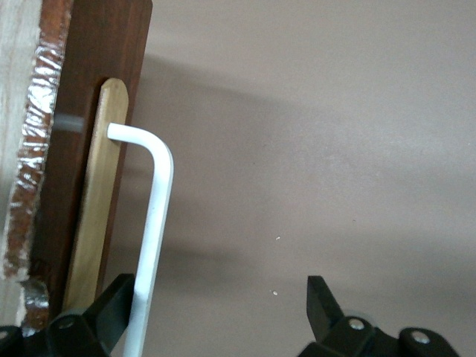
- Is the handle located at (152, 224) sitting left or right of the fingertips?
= left
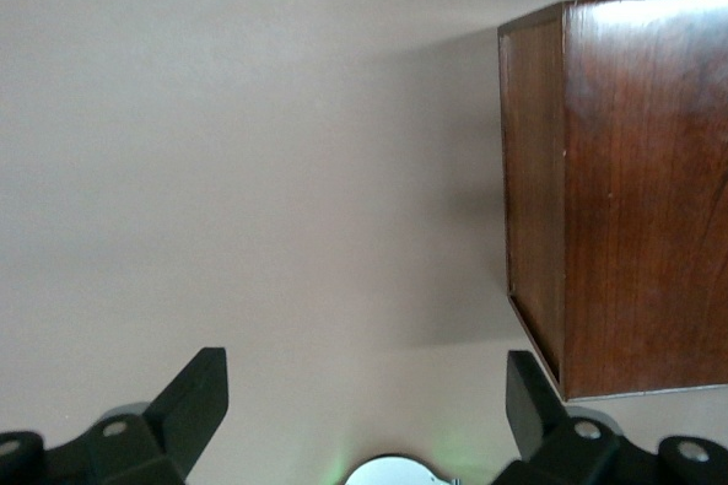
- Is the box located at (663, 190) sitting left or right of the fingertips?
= right
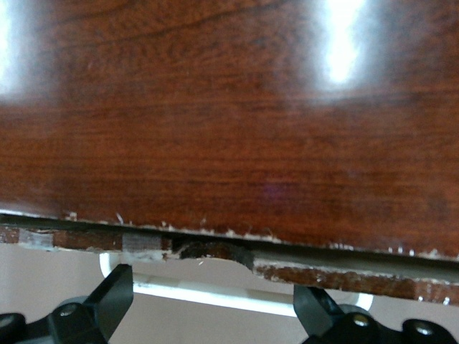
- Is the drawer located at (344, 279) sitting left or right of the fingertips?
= right
